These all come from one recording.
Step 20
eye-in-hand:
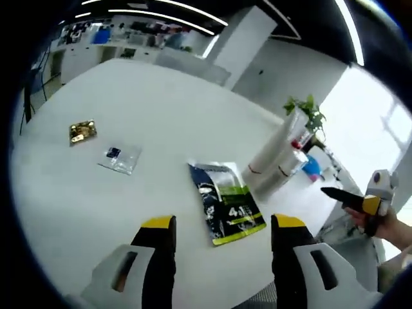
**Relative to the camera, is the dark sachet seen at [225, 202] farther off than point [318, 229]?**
no

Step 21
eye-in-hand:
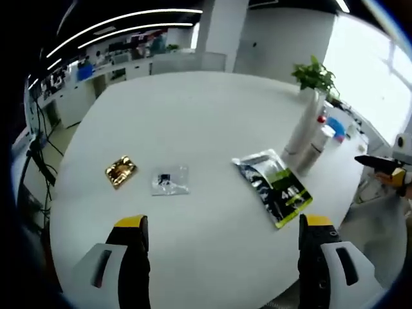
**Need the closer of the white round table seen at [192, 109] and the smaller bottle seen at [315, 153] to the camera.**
The smaller bottle, I think.

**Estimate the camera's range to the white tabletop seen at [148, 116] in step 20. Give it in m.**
Roughly 0.286 m from the viewpoint.

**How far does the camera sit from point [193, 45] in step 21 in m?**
Point [193, 45] in step 21 sits about 3.467 m away.

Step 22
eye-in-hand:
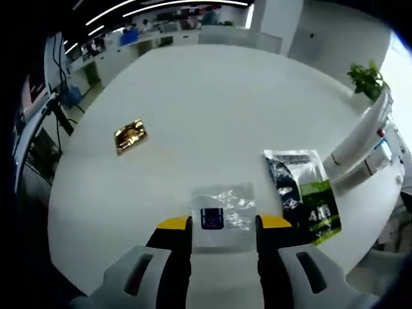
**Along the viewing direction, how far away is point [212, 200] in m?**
Around 0.131 m.

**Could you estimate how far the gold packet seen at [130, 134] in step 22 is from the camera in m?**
Its depth is about 0.202 m.

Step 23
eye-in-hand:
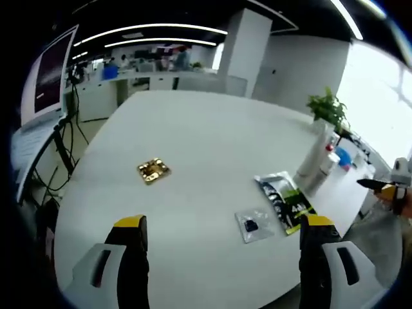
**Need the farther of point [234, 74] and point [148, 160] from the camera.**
Point [234, 74].

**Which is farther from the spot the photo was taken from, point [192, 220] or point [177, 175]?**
That's point [177, 175].

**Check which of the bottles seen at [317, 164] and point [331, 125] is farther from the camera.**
I'd go with the bottles seen at [317, 164].

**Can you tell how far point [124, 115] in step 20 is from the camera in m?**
It's roughly 0.244 m from the lens.

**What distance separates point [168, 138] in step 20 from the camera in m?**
Close to 0.269 m.

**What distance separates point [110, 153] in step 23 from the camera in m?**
Roughly 0.277 m.

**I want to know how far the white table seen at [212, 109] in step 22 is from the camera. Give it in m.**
I'd estimate 0.249 m.

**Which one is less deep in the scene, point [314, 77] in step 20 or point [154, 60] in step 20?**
The nearer one is point [154, 60] in step 20.

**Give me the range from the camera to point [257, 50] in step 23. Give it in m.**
Close to 2.036 m.

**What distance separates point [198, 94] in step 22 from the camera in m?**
Point [198, 94] in step 22 sits about 0.277 m away.

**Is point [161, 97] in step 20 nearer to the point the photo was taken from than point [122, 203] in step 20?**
no

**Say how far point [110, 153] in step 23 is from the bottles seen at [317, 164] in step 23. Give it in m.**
Around 0.537 m.

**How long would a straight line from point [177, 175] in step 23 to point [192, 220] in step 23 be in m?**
roughly 0.107 m

